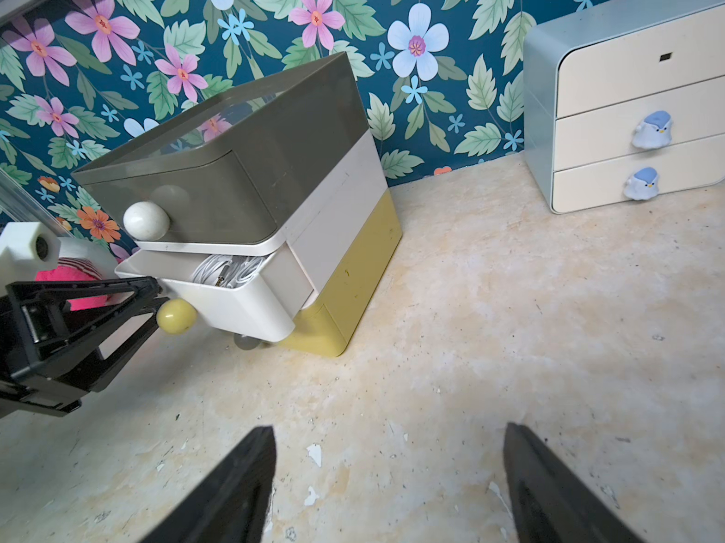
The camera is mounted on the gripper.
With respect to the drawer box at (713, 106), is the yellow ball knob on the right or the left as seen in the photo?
left
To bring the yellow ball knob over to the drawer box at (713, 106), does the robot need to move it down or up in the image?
up
